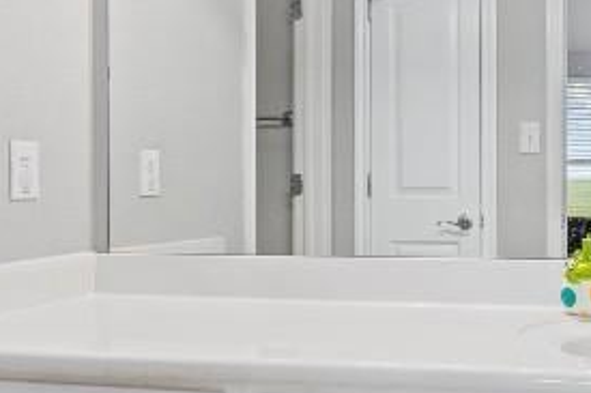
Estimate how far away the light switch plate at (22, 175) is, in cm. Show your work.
Edge pixels: (24, 140), (24, 203)
Physical span ≈ 12.7 cm
Span in pixels = 203 - 140 = 63 px
Focal length ≈ 990 px
Depth = focal length × physical span / span in pixels = 990 × 12.7 / 63 = 199.6 cm
